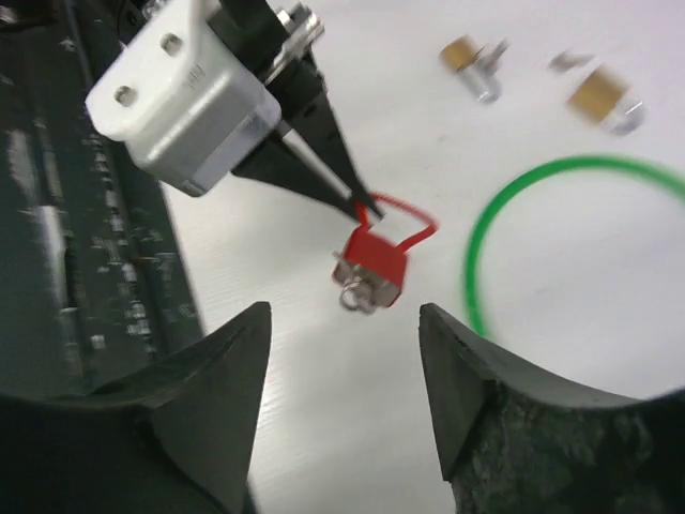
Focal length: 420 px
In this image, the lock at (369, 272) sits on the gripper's right.
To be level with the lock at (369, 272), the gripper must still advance 4.1 cm.
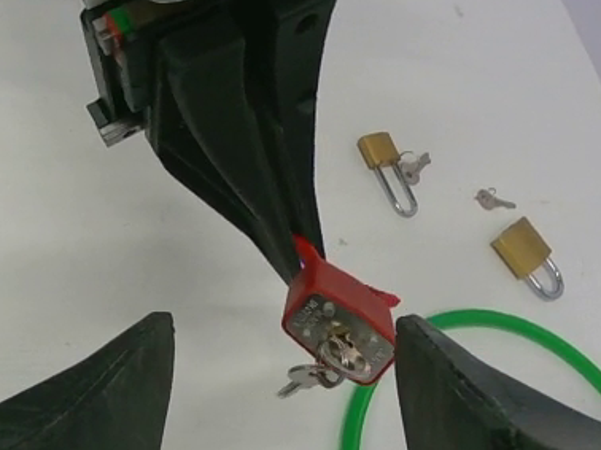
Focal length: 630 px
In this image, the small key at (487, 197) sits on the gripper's right.
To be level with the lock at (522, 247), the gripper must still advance 25.8 cm.
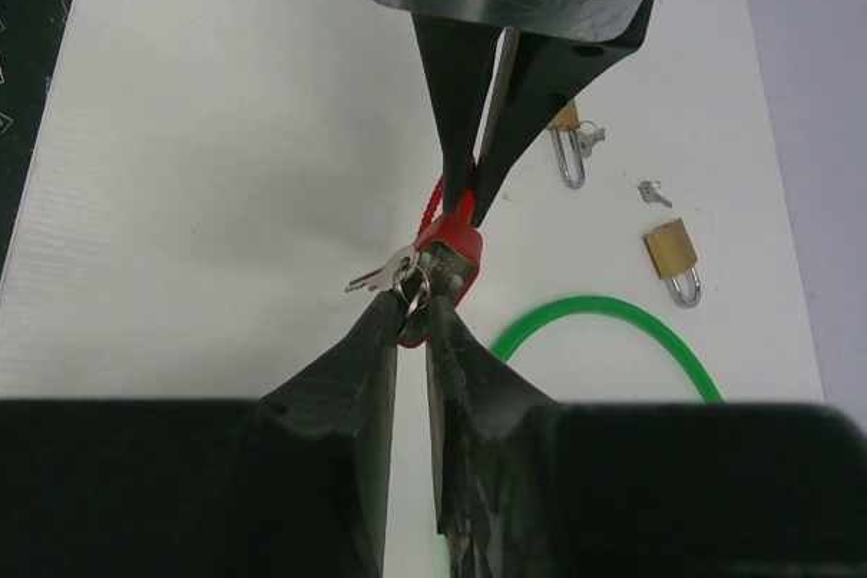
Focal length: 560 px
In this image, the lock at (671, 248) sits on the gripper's right.
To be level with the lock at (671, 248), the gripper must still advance 20.5 cm.
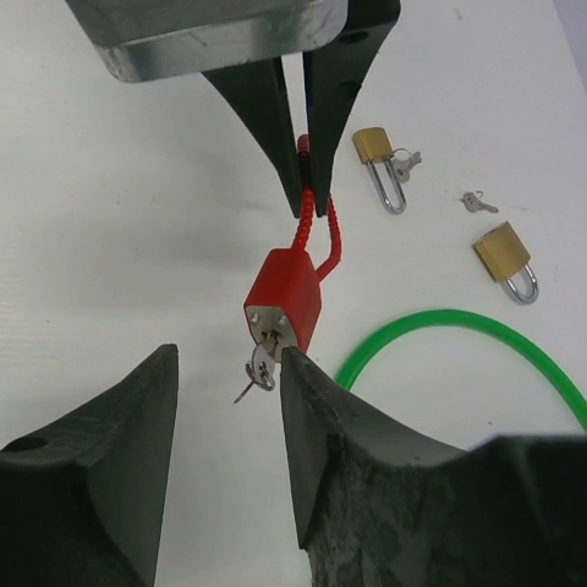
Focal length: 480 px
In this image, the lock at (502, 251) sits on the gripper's right.
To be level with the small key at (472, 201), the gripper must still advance 26.4 cm.
